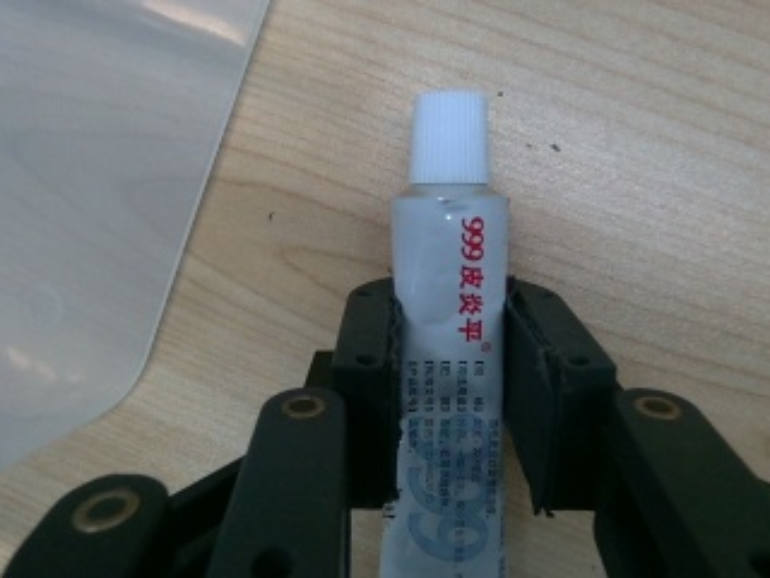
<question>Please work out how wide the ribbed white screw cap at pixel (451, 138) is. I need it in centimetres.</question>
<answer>I'd put it at 1.2 cm.</answer>
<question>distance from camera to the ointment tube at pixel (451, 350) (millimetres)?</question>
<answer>About 85 mm.</answer>
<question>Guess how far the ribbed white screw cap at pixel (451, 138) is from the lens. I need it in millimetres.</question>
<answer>Looks like 83 mm.</answer>
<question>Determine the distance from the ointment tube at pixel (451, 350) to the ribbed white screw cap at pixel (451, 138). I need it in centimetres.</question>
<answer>They're about 3.4 cm apart.</answer>
